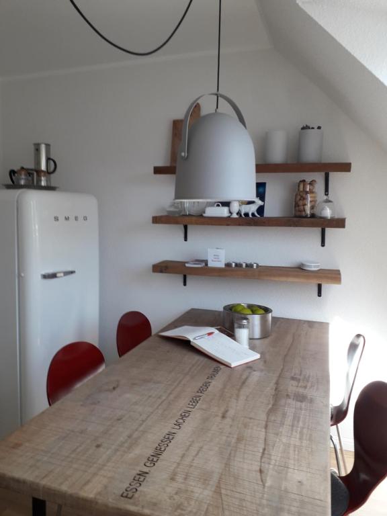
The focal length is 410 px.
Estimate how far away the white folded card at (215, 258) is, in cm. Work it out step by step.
Opposite edges: (216, 248), (216, 267)
Real size ≈ 12.6 cm
Apparent size = 267 - 248 = 19 px
Distance from the camera = focal length × real size / apparent size = 410 × 12.6 / 19 = 271.9 cm
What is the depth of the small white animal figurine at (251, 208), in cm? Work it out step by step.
Opposite edges: (239, 205), (263, 205)
Real size ≈ 14.8 cm
Apparent size = 263 - 239 = 24 px
Distance from the camera = focal length × real size / apparent size = 410 × 14.8 / 24 = 252.8 cm
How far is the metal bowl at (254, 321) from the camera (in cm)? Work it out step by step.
Opposite edges: (222, 321), (272, 321)
Real size ≈ 26.4 cm
Apparent size = 272 - 222 = 50 px
Distance from the camera = focal length × real size / apparent size = 410 × 26.4 / 50 = 216.5 cm
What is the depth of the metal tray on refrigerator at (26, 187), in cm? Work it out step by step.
Opposite edges: (1, 186), (58, 188)
Real size ≈ 37.8 cm
Apparent size = √((58 - 1)² + (188 - 186)²) = 57 px
Distance from the camera = focal length × real size / apparent size = 410 × 37.8 / 57 = 271.9 cm
